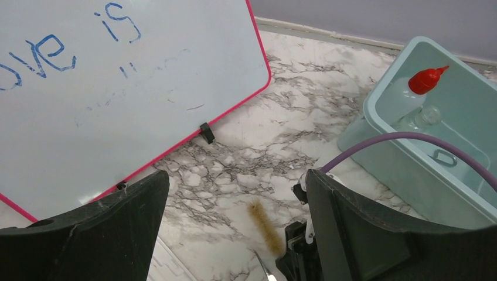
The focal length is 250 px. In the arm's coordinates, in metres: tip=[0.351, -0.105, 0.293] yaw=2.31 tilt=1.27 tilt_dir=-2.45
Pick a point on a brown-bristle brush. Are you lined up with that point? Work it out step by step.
Brown-bristle brush: pixel (275, 244)
Where the gripper would land, going straight down: (215, 222)
Offset right in the picture ≈ 0.095 m
Offset up in the picture ≈ -0.032 m
Picture right, in the arm's axes = (cos(yaw), sin(yaw)) = (cos(2.31), sin(2.31)) = (-0.674, 0.739)
Picture up, in the arm's axes = (-sin(yaw), cos(yaw)) = (-0.739, -0.674)
Move = offset right · picture right + offset up · picture up = 0.095 · (-0.674, 0.739) + (-0.032) · (-0.739, -0.674) = (-0.040, 0.092) m
New position = tip + move = (0.351, -0.105) + (-0.040, 0.092) = (0.311, -0.013) m
Length of the move = √((-0.040)² + 0.092²) = 0.100 m
Lined up (within 0.02 m)? 0.100 ≥ 0.02, so no
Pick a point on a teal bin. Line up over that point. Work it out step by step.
Teal bin: pixel (439, 185)
Where the gripper would land, going straight down: (215, 222)
Offset right in the picture ≈ 0.307 m
Offset up in the picture ≈ 0.042 m
Picture right, in the arm's axes = (cos(yaw), sin(yaw)) = (cos(2.31), sin(2.31)) = (-0.674, 0.739)
Picture up, in the arm's axes = (-sin(yaw), cos(yaw)) = (-0.739, -0.674)
Move = offset right · picture right + offset up · picture up = 0.307 · (-0.674, 0.739) + 0.042 · (-0.739, -0.674) = (-0.238, 0.199) m
New position = tip + move = (0.351, -0.105) + (-0.238, 0.199) = (0.113, 0.094) m
Length of the move = √((-0.238)² + 0.199²) = 0.310 m
Lined up already (within 0.02 m)? 0.310 ≥ 0.02, so no
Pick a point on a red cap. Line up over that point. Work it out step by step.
Red cap: pixel (423, 81)
Where the gripper would land, going straight down: (215, 222)
Offset right in the picture ≈ 0.305 m
Offset up in the picture ≈ 0.201 m
Picture right, in the arm's axes = (cos(yaw), sin(yaw)) = (cos(2.31), sin(2.31)) = (-0.674, 0.739)
Picture up, in the arm's axes = (-sin(yaw), cos(yaw)) = (-0.739, -0.674)
Move = offset right · picture right + offset up · picture up = 0.305 · (-0.674, 0.739) + 0.201 · (-0.739, -0.674) = (-0.354, 0.090) m
New position = tip + move = (0.351, -0.105) + (-0.354, 0.090) = (-0.003, -0.015) m
Length of the move = √((-0.354)² + 0.090²) = 0.365 m
Lined up already (within 0.02 m)? 0.365 ≥ 0.02, so no
